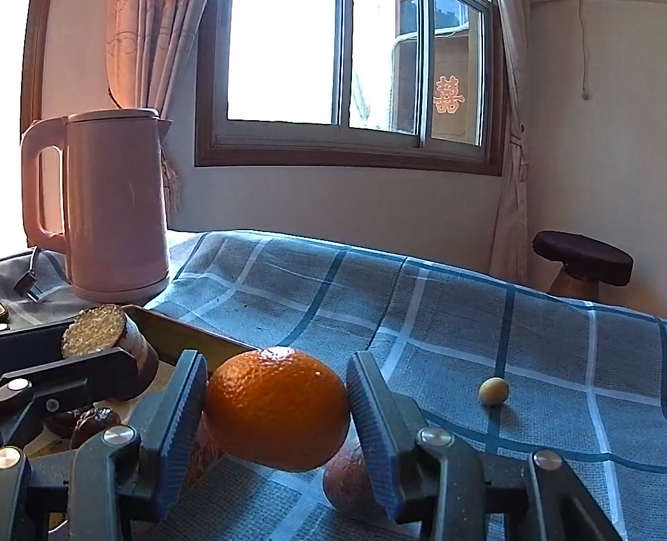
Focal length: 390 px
**Could you tell me how far apart point (286, 245) and point (111, 66) really are? Tell me briefly.**
Roughly 85.1 centimeters in a straight line.

**Could you tell me how far apart point (521, 245) and point (114, 34) really are? Tell me briefly.**
Roughly 234.5 centimeters in a straight line.

**Could you tell me how far apart point (407, 163) and point (474, 282) really are? Tell me briefly.**
Roughly 140.4 centimeters in a straight line.

**Does point (286, 245) appear deeper in the image than point (407, 163)?**
No.

**how much behind point (111, 66) is point (484, 103)
Tell me briefly.**
120.6 centimeters, approximately.

**Quick one: depth of point (114, 34)? Tell me briefly.**
81.3 centimeters from the camera.

**From the camera's point of view, is point (474, 282) or point (521, 245) farther away? Answer in a sentence.**
I think point (521, 245).

